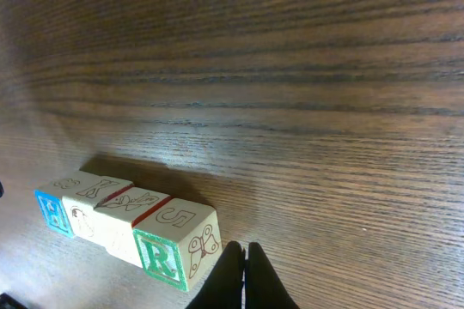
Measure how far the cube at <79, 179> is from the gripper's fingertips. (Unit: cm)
13.9 centimetres
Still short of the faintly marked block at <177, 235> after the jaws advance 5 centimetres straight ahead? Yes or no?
No
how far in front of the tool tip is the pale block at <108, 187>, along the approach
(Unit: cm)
7.1 centimetres
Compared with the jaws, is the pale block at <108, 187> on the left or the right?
Left
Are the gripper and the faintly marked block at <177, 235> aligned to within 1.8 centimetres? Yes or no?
No
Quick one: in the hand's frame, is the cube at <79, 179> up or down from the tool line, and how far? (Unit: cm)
Down by 2.0 centimetres
